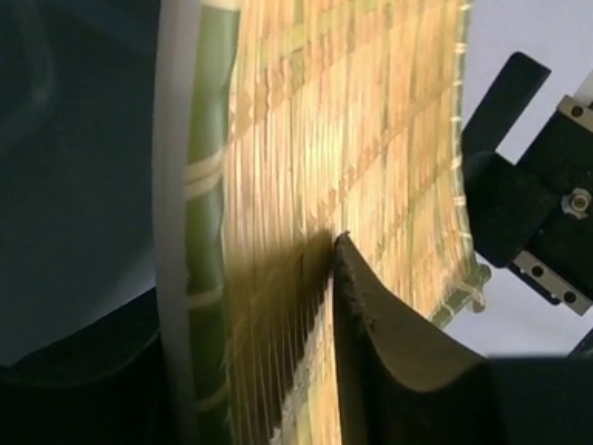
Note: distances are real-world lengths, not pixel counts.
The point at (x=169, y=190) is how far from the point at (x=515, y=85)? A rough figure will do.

Approx. 268 millimetres

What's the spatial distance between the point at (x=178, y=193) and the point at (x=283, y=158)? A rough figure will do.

Approx. 39 millimetres

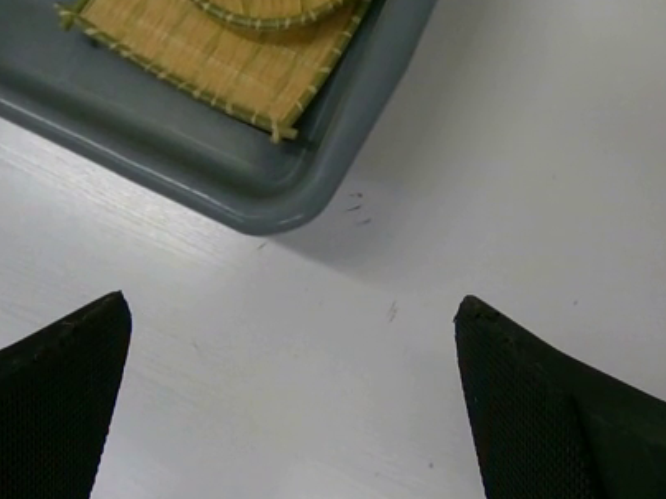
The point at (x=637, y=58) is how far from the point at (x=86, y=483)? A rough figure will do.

Approx. 550 millimetres

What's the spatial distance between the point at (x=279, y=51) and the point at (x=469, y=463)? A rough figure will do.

Approx. 363 millimetres

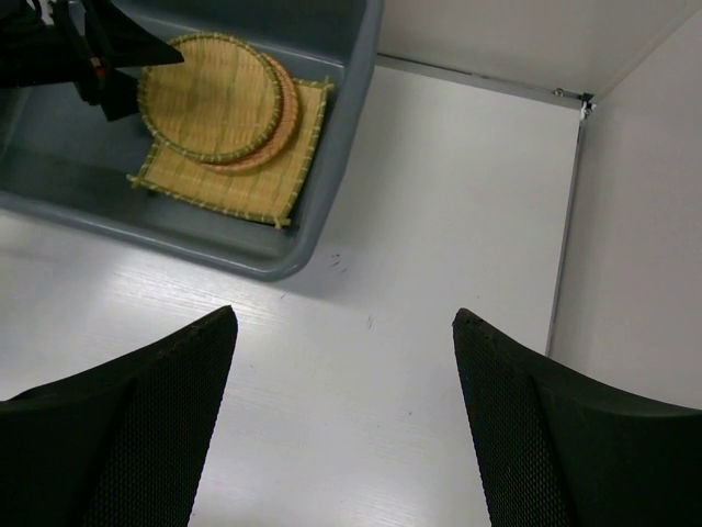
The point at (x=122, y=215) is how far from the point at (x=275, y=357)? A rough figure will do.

Approx. 276 millimetres

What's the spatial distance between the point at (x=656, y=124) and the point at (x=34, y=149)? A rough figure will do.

Approx. 777 millimetres

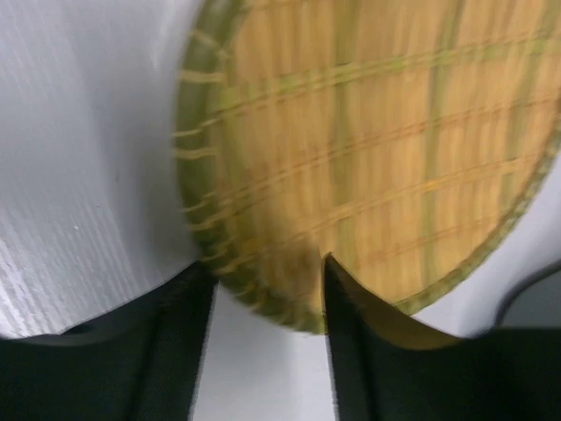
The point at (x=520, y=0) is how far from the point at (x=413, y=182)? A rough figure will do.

Approx. 81 millimetres

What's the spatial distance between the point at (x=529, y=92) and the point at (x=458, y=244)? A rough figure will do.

Approx. 76 millimetres

